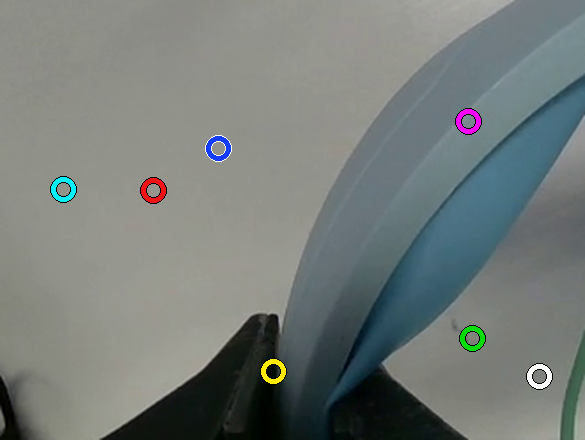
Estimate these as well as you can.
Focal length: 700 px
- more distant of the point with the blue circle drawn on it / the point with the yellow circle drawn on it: point with the blue circle drawn on it
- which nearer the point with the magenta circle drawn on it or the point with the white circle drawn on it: point with the magenta circle drawn on it
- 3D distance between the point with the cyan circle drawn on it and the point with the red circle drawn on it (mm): 41
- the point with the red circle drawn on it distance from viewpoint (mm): 293
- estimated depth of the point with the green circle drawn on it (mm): 273
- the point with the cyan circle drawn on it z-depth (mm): 301
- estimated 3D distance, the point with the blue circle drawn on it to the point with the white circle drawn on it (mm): 158
